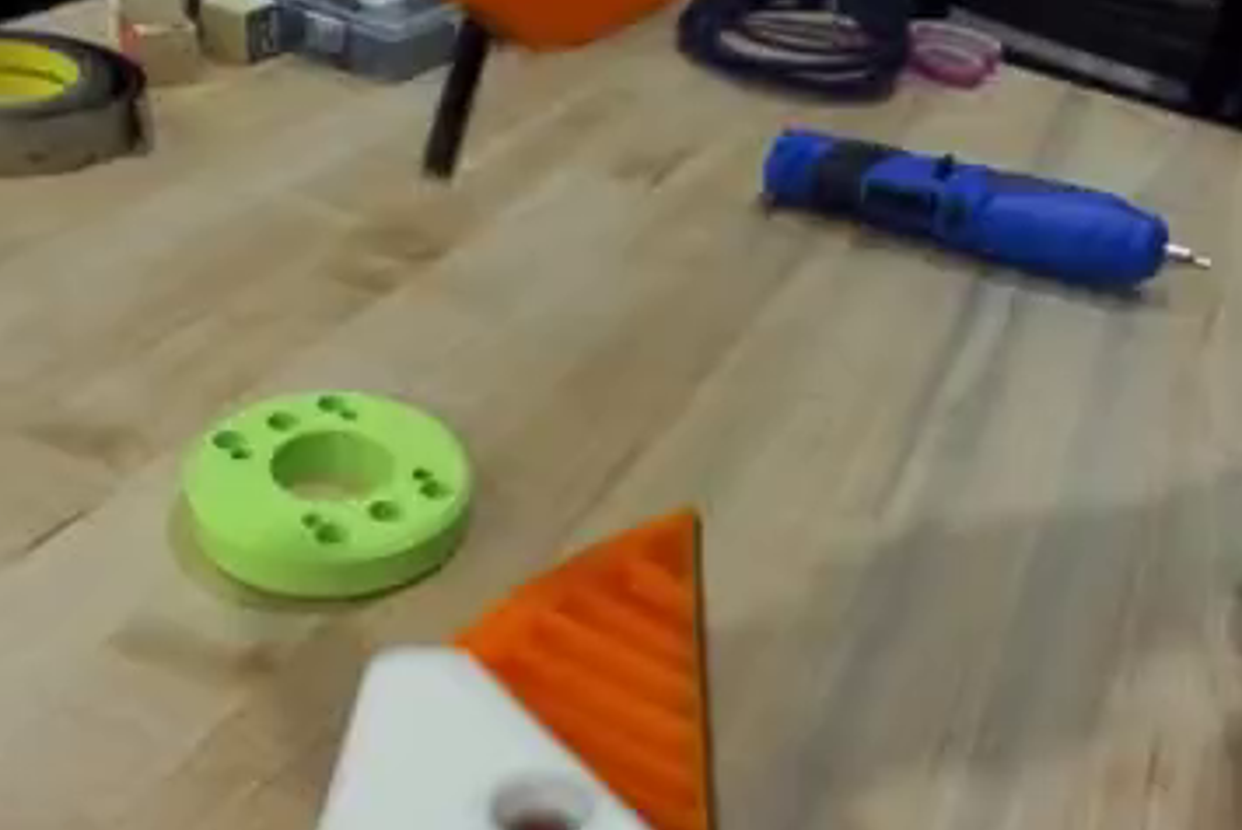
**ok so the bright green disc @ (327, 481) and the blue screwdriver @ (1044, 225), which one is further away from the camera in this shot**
The blue screwdriver

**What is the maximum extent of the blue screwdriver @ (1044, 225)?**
Roughly 20.5 centimetres

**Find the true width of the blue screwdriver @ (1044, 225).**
Roughly 4.1 centimetres

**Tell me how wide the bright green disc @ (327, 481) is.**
Roughly 8.5 centimetres

